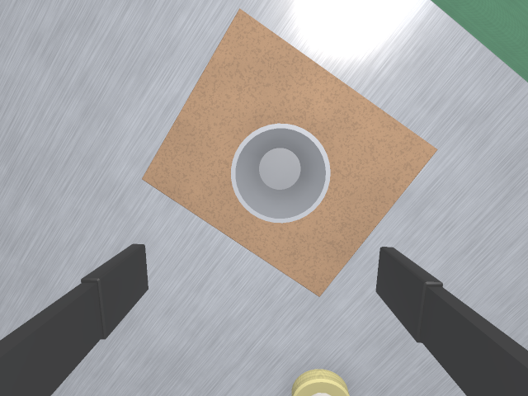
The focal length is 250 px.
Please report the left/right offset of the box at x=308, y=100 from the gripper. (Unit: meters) Right 0.043 m
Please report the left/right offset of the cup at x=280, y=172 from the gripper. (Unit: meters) Right 0.017 m
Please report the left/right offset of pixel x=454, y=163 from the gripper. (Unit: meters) Right 0.253 m
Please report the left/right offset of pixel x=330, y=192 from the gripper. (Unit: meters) Right 0.066 m
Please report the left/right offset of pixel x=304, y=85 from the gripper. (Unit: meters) Right 0.038 m
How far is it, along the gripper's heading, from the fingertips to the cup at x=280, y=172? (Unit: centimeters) 13.2 cm
